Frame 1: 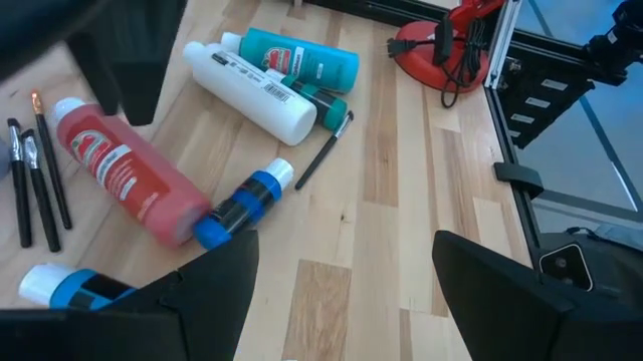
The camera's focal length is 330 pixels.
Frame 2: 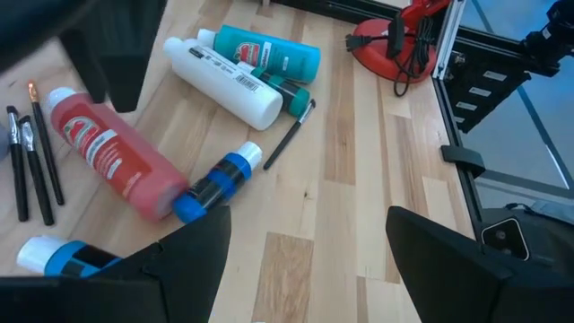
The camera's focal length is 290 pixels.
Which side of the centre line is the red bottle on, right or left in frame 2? left
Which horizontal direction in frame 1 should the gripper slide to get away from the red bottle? right
